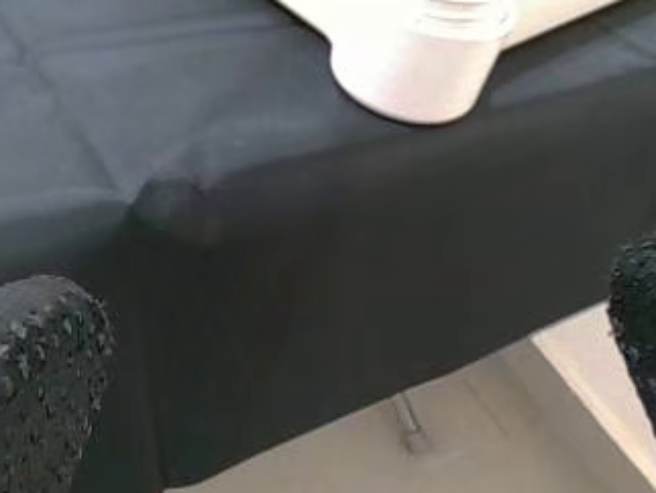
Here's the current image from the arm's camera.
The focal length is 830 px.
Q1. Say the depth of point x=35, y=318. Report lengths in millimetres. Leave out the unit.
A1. 83

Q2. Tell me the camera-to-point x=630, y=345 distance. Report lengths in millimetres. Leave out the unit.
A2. 98

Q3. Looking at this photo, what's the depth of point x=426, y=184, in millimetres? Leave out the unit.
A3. 268

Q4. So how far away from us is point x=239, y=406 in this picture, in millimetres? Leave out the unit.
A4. 269

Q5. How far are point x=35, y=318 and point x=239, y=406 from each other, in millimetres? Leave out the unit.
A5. 191

